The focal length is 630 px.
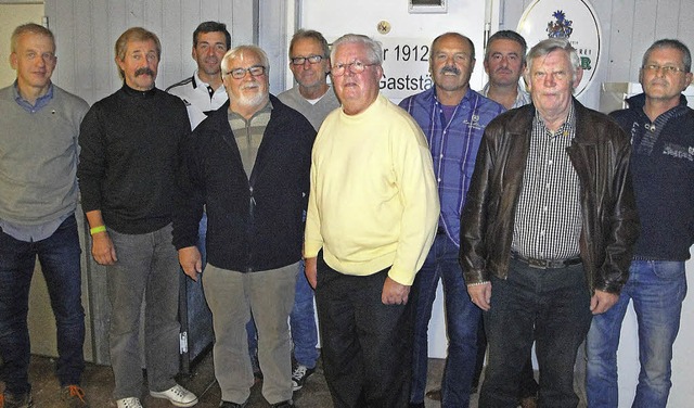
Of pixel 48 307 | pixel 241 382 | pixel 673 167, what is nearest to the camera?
pixel 673 167

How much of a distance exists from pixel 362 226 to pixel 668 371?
4.39 feet

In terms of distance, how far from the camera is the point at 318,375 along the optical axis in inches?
135

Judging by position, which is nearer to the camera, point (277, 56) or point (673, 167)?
point (673, 167)

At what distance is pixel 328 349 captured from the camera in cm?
257

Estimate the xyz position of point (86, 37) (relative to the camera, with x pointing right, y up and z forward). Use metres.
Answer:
(-1.69, 1.08, 4.10)

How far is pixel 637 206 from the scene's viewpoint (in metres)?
2.38

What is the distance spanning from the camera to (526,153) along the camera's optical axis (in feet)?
7.39

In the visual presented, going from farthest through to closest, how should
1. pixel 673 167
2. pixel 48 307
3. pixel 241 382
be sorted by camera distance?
pixel 48 307 > pixel 241 382 > pixel 673 167

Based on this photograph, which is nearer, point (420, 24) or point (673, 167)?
point (673, 167)

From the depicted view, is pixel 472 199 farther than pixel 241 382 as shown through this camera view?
No

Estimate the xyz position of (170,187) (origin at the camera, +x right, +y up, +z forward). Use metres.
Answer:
(-0.78, 0.07, 2.79)

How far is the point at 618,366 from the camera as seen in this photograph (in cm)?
280

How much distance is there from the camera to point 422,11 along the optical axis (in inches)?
145

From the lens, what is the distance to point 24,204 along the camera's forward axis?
2838 mm

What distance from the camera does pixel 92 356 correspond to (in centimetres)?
353

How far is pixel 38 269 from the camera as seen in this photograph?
347 cm

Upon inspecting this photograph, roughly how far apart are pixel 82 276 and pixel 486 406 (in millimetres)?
2215

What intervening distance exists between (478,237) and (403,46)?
173 cm

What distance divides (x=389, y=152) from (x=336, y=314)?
2.26 ft

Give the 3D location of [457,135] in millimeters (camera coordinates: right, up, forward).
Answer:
(456, 285, 2625)

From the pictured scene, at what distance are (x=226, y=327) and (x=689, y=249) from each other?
1.94 m

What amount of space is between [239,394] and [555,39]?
1.99 meters
